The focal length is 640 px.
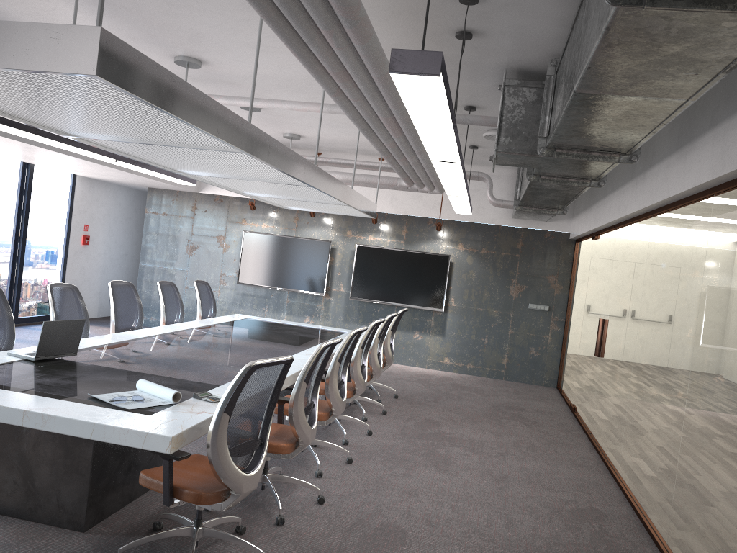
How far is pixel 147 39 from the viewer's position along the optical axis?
5.46 metres

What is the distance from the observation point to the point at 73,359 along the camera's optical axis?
14.9ft

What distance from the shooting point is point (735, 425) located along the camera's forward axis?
3396 mm

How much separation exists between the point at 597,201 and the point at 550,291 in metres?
2.67

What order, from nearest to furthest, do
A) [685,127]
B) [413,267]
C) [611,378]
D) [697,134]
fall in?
[697,134] < [685,127] < [611,378] < [413,267]

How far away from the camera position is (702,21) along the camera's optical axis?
2242 mm

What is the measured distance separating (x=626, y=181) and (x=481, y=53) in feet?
8.13

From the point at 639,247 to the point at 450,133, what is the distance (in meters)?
3.33

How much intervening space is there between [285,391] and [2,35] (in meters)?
5.36

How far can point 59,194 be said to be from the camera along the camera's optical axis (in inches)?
421

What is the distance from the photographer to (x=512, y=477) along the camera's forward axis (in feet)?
18.0

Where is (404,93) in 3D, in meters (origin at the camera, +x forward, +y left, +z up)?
(2.81, -0.16, 0.81)

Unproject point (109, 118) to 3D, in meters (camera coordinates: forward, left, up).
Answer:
(3.57, 1.45, 0.88)

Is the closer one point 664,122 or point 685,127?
point 664,122

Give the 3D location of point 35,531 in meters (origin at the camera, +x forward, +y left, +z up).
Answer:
(3.51, 1.83, -1.40)

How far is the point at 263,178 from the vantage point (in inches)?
224

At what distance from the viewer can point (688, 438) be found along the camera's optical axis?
4.08 meters

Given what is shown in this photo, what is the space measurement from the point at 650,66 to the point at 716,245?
5.73ft

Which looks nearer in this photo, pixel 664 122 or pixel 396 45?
pixel 664 122

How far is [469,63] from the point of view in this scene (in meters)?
5.06

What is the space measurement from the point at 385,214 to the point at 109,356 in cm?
673

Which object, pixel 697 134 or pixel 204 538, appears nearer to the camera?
pixel 204 538

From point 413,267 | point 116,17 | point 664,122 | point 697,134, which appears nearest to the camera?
point 664,122
